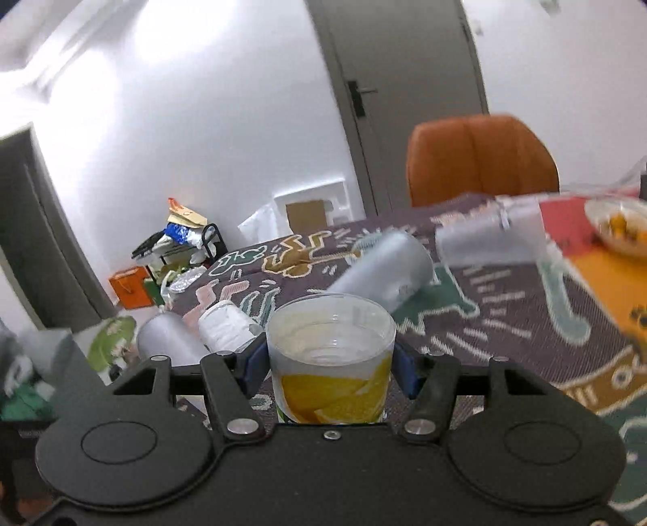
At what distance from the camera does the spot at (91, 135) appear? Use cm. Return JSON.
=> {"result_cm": 160.4}
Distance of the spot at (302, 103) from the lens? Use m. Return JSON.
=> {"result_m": 1.521}
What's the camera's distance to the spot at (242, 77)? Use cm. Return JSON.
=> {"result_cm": 144.8}
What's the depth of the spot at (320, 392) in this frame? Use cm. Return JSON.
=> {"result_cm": 10.7}
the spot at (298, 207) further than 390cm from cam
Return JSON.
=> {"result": false}
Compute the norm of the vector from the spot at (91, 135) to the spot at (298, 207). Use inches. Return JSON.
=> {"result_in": 70.1}
